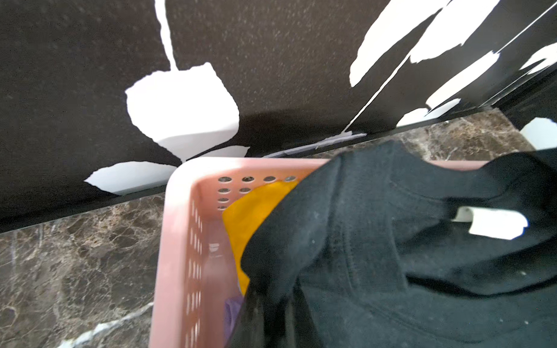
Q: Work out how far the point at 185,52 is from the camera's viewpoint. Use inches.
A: about 4.3 in
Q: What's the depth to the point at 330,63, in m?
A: about 0.156 m
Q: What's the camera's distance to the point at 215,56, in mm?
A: about 117 mm
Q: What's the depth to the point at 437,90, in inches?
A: about 10.7 in
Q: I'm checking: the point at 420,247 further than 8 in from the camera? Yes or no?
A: no
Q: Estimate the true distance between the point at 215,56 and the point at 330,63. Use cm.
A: about 8.8 cm
